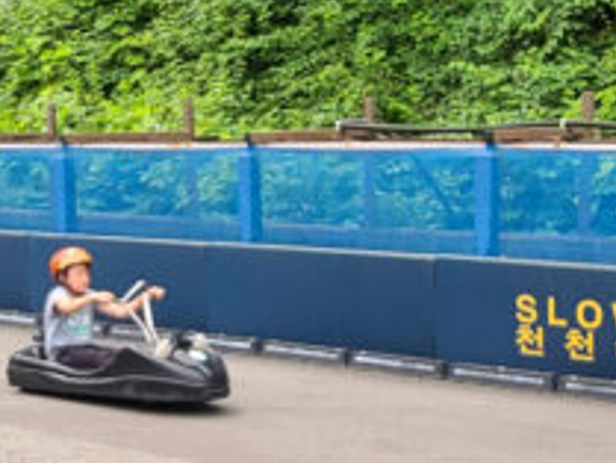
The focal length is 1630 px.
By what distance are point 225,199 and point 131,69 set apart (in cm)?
1058

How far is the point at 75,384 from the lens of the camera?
1143 cm

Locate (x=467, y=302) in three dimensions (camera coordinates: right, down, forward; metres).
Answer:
(1.27, 0.56, 13.16)

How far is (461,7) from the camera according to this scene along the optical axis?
22599 millimetres

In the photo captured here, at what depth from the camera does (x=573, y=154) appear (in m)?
13.0

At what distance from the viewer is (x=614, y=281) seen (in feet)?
39.8

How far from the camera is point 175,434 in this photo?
10273 millimetres

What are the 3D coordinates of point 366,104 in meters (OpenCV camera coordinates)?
(0.70, -1.54, 19.67)

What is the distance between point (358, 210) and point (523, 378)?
2.48 m

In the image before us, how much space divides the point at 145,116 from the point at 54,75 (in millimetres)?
2982

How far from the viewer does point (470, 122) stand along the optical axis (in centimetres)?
2033

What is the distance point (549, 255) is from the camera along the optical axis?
515 inches

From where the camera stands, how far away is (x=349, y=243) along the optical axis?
14.5m

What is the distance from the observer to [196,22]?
25.0 metres

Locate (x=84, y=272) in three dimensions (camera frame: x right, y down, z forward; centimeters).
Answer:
(-161, 29, 1160)

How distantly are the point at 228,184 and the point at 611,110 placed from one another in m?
5.87
